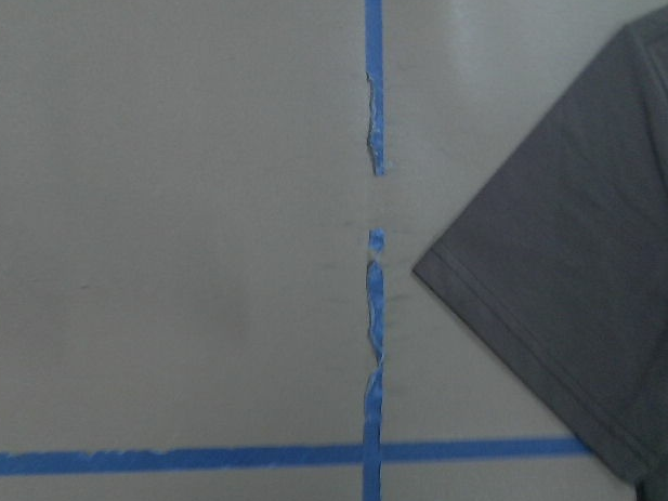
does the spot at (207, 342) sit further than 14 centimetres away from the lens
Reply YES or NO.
YES

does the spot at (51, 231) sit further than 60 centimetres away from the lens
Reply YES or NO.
NO

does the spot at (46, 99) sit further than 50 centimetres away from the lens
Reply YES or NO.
NO

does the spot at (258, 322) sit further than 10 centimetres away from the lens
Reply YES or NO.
YES

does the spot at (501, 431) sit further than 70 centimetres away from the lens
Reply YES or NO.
NO

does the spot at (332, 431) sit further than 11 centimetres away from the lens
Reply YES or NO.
YES

